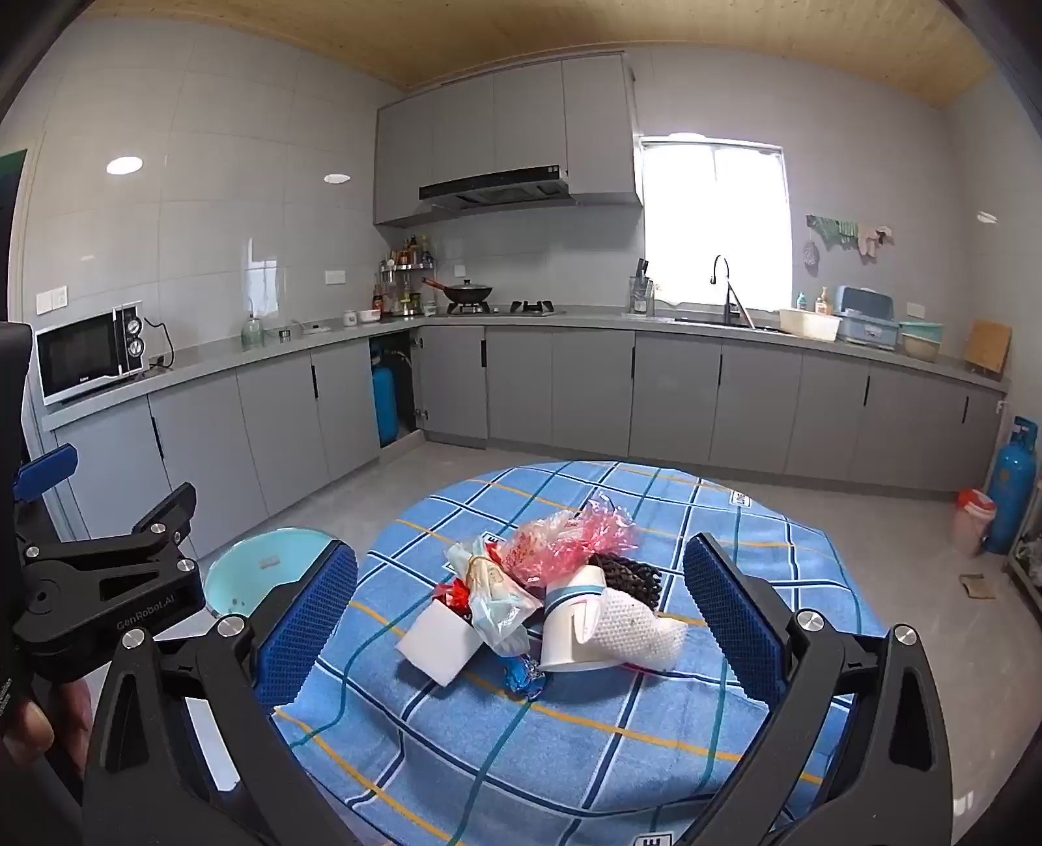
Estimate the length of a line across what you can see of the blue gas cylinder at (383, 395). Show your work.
Actual size ≈ 45.1 cm
Endpoints: (381, 367), (388, 443)
Size in pixels = √((388 − 381)² + (443 − 367)²) = 76 px
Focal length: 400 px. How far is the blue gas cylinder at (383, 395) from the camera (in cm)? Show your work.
Distance = focal length × actual size ÷ size in pixels = 400 × 45.1 ÷ 76 = 237.4 cm
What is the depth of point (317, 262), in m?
2.123
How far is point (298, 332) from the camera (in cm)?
197.1
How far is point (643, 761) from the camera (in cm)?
20.0
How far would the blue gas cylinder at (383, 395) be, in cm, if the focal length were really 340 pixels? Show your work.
Distance = focal length × actual size ÷ size in pixels = 340 × 45.1 ÷ 76 = 201.8 cm
